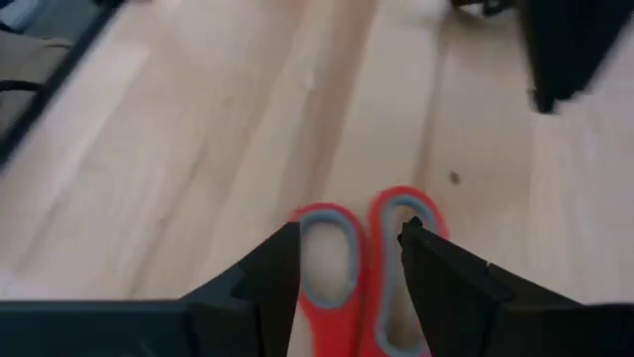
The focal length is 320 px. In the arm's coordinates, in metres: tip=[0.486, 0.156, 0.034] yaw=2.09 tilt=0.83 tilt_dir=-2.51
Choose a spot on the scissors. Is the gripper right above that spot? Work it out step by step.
Scissors: pixel (349, 320)
Going straight down, the gripper lands at: (351, 258)
Offset right in the image ≈ -0.002 m
Offset up in the image ≈ -0.025 m
Image right, in the arm's axes = (cos(yaw), sin(yaw)) = (cos(2.09), sin(2.09)) = (-0.496, 0.868)
Image up, in the arm's axes = (-sin(yaw), cos(yaw)) = (-0.868, -0.496)
Move = offset right × image right + offset up × image up = -0.002 × (-0.496, 0.868) + (-0.025) × (-0.868, -0.496) = (0.023, 0.011) m
Goal = tip + move = (0.486, 0.156) + (0.023, 0.011) = (0.509, 0.167) m
Distance to move = √(0.023² + 0.011²) = 0.025 m
Lined up (within 0.02 m)? 0.025 ≥ 0.02, so no
